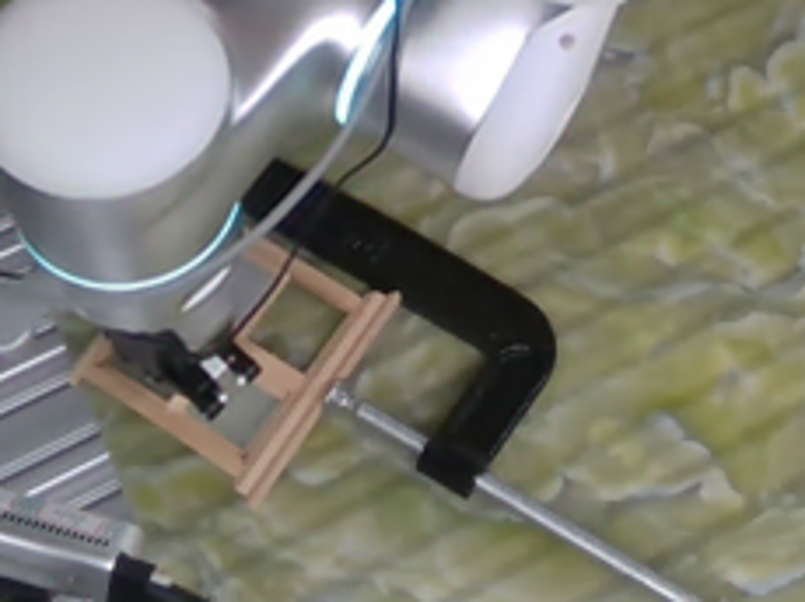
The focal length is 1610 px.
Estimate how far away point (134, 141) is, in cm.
57.5
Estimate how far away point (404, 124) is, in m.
0.677
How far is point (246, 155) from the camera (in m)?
0.658
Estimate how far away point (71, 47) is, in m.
0.577
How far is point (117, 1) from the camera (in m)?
0.588
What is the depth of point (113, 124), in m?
0.573
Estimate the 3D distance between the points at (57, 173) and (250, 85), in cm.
8.4
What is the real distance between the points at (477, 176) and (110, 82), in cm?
16.7
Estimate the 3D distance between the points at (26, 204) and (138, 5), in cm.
9.6
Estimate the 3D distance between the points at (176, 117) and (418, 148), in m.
0.128
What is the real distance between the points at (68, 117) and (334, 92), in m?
0.130
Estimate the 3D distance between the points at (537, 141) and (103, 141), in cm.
18.2
